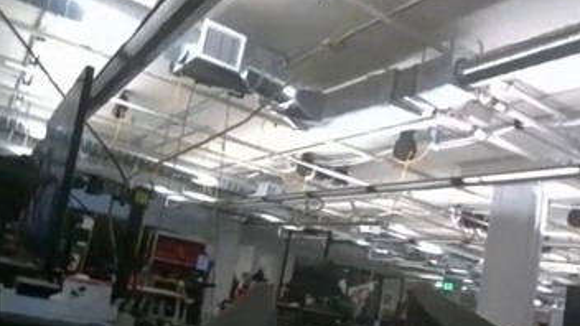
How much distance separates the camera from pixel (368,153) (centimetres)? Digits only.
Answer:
544.7
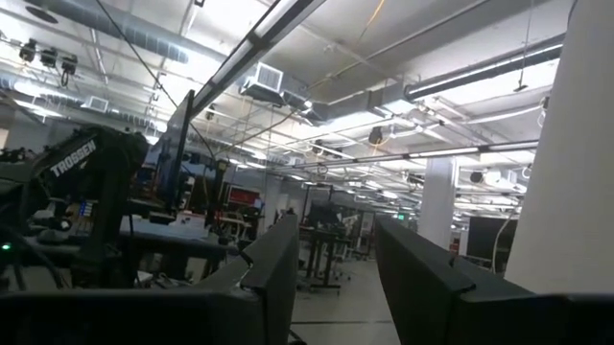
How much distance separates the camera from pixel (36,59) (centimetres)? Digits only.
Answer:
440.8
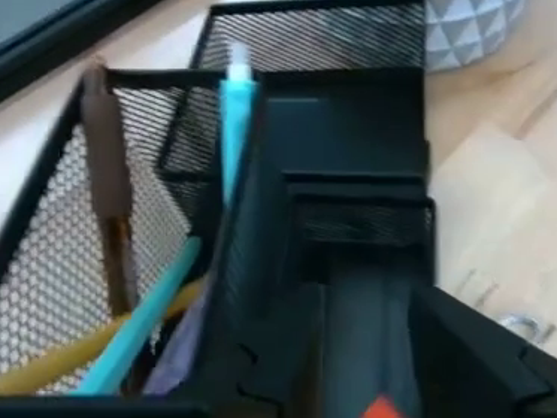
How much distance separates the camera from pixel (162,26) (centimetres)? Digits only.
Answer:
32.7
